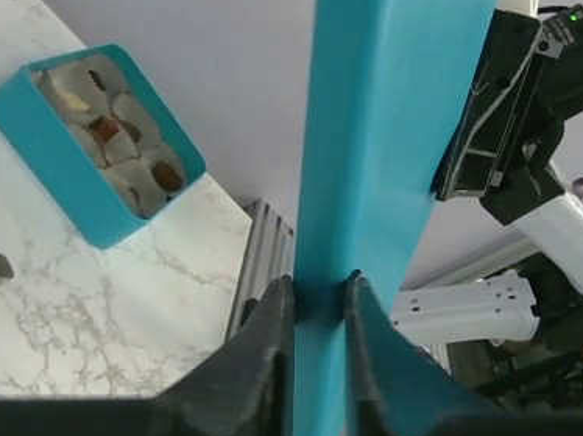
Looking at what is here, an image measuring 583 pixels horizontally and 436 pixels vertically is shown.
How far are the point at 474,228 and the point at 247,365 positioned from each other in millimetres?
920

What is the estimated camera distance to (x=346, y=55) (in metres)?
0.100

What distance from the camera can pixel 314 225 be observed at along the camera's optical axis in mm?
124

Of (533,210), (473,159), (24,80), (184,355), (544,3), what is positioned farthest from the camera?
(544,3)

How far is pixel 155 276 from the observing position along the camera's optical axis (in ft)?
2.176

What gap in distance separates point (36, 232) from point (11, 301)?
0.076 m

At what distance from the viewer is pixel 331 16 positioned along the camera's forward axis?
96 millimetres

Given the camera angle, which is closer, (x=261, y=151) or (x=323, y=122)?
(x=323, y=122)

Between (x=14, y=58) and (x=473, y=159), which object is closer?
(x=473, y=159)

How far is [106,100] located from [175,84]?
0.171m

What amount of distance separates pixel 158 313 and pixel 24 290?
0.151 meters

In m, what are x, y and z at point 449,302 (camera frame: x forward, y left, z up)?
(0.630, -0.165, -0.088)

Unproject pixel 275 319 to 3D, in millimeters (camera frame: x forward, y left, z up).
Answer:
(113, 3, -19)

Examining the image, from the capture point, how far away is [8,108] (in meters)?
0.570

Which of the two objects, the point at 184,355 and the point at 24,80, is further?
the point at 24,80

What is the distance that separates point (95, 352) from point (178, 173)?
0.264 meters

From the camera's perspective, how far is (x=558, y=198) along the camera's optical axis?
48.8 cm

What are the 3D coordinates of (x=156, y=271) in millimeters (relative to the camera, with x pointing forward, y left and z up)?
(668, 144, -58)

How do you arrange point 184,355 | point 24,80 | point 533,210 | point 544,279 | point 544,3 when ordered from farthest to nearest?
point 544,3
point 544,279
point 24,80
point 533,210
point 184,355

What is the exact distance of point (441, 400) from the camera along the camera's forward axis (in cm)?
7.4

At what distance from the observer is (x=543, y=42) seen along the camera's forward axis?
33.3 centimetres

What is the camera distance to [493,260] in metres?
0.966

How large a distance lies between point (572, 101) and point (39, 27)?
0.578 m
